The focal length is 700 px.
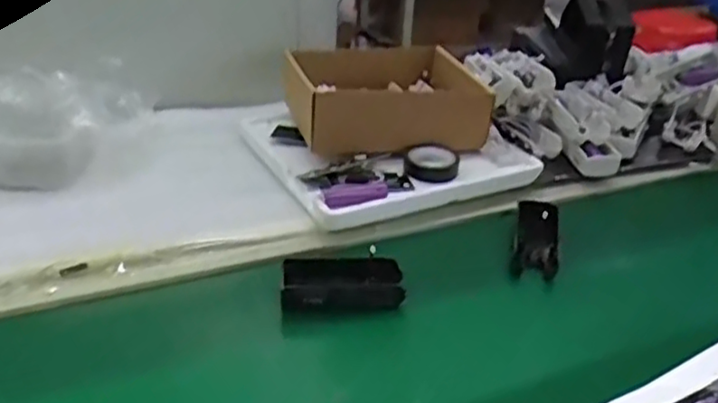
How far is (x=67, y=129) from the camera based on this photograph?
0.686 metres

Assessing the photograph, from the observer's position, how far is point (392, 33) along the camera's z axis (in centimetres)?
274.2

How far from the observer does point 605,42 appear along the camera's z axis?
880 mm

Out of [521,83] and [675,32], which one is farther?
[675,32]

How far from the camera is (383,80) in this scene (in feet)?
2.849

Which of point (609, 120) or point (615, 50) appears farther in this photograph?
point (615, 50)

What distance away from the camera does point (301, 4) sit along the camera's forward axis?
35.11 inches

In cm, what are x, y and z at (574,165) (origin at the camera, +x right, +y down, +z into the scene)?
(24.7, -4.1, 80.5)

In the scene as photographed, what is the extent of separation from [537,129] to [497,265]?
229 millimetres

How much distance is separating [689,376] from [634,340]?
9.2 centimetres

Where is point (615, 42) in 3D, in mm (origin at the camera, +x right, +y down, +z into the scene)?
(319, -199, 876)

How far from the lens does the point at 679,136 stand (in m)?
0.848

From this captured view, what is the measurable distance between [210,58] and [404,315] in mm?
424

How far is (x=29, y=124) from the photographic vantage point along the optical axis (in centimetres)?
72.6

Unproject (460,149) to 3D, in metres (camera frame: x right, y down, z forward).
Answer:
(0.112, -0.057, 0.775)

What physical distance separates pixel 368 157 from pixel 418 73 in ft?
0.603

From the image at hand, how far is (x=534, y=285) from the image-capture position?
645 mm

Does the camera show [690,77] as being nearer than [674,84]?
No

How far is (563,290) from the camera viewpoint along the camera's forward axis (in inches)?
25.45

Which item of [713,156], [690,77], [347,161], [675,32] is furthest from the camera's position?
[675,32]

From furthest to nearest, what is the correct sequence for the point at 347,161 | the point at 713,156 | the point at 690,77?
the point at 690,77
the point at 713,156
the point at 347,161

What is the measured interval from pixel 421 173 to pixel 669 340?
281mm

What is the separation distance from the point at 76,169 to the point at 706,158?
27.52 inches
